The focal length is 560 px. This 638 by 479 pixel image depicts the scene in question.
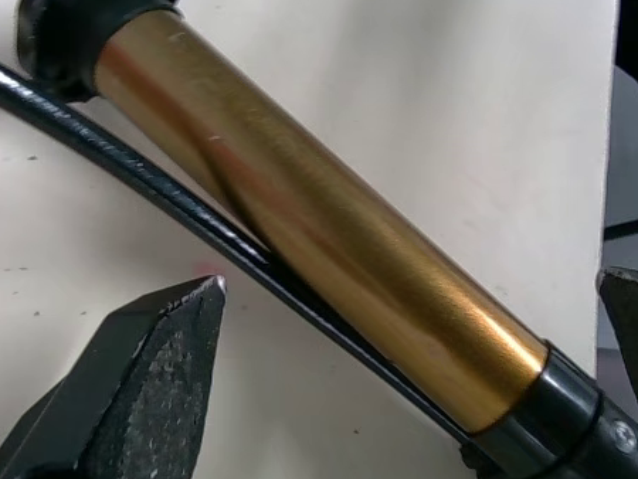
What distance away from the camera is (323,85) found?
18.1 centimetres

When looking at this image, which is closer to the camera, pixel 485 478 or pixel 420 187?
pixel 485 478

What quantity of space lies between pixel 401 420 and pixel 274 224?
5.7 cm

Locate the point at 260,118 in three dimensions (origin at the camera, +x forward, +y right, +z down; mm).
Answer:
(127, -13, -27)

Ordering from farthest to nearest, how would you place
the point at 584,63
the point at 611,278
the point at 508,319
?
the point at 584,63 → the point at 508,319 → the point at 611,278

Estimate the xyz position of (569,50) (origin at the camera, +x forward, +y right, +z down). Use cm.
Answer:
(22.6, 10.5, -8.0)

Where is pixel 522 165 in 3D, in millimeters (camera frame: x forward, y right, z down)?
(191, 72, -26)

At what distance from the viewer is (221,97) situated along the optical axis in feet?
0.419

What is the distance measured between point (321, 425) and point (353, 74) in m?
0.115

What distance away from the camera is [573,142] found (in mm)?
202

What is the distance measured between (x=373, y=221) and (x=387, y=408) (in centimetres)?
4.7

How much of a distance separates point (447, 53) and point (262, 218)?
0.120 meters

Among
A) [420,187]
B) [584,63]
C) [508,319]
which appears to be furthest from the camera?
[584,63]

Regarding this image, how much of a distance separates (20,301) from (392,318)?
0.269 feet

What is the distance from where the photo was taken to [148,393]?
0.231 ft

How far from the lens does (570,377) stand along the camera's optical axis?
0.393 ft

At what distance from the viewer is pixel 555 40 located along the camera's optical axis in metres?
0.226

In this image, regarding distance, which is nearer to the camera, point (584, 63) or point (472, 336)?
point (472, 336)

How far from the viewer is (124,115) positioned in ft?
0.456

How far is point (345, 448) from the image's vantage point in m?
0.129

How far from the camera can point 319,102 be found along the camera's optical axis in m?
0.177

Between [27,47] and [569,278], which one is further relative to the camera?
[569,278]

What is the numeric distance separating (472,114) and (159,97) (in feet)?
0.371
